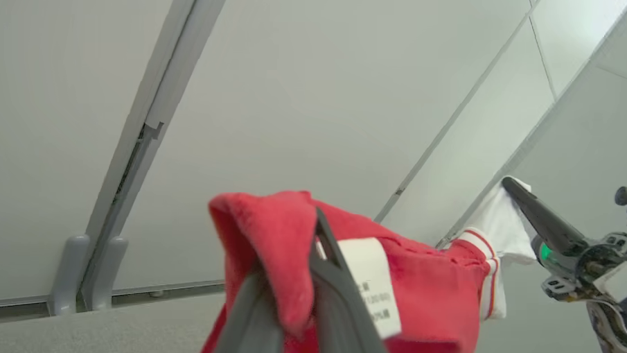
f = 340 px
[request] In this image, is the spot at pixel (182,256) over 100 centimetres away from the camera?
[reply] No
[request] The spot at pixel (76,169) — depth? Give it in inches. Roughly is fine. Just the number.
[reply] 20
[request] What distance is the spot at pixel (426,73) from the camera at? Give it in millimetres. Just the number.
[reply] 911
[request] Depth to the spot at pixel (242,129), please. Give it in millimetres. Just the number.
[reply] 661
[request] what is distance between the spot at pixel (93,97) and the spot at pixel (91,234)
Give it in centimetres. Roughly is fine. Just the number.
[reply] 27
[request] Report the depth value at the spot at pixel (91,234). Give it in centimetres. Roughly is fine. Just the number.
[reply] 60
